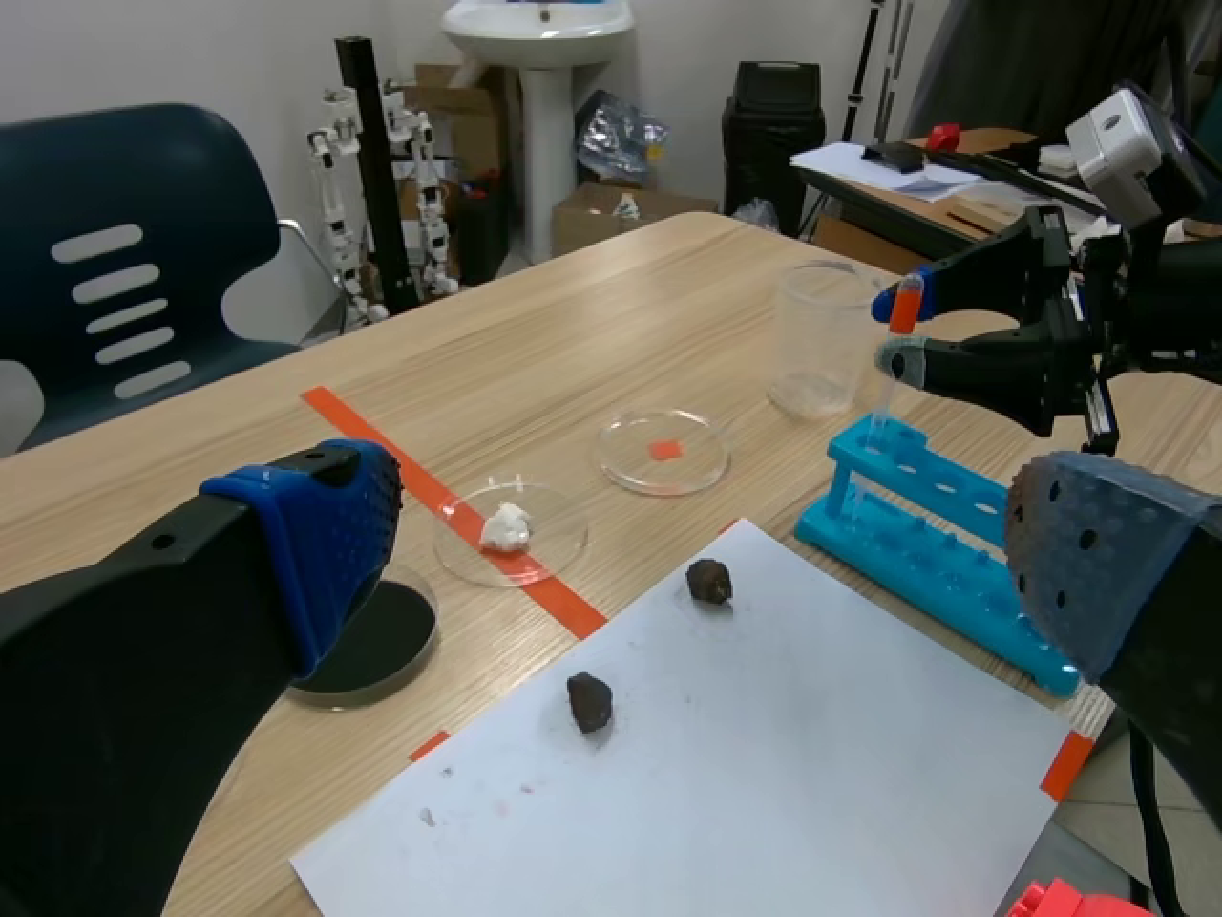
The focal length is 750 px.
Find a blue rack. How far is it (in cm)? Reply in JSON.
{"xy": [948, 577], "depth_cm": 40.8}
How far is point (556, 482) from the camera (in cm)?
48.9
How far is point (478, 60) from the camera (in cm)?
203.4
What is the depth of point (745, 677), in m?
0.372
